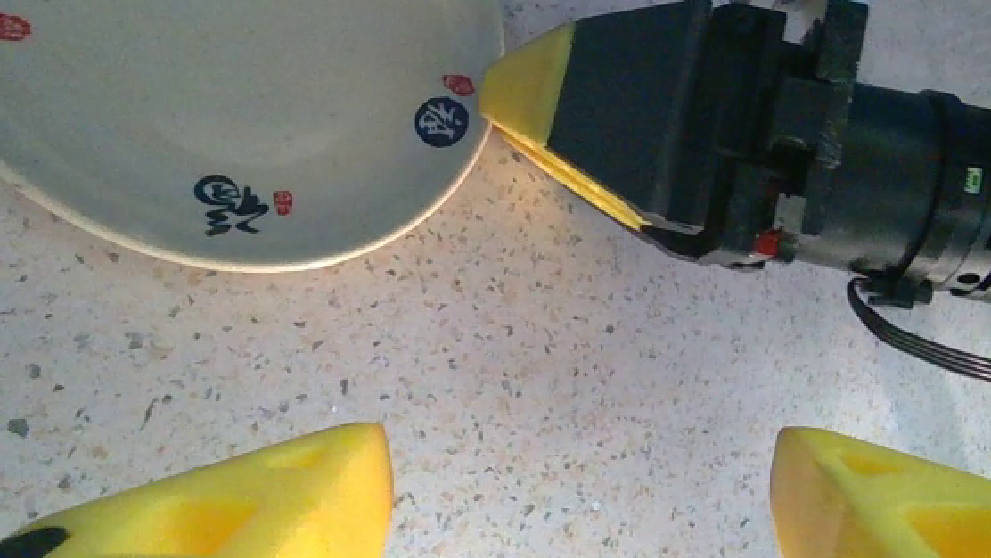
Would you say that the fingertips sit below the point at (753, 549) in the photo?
no

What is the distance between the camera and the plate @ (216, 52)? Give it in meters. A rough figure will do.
0.19 m

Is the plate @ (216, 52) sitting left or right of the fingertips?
left

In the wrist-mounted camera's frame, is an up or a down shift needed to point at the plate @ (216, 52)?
up

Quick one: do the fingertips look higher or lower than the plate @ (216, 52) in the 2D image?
lower

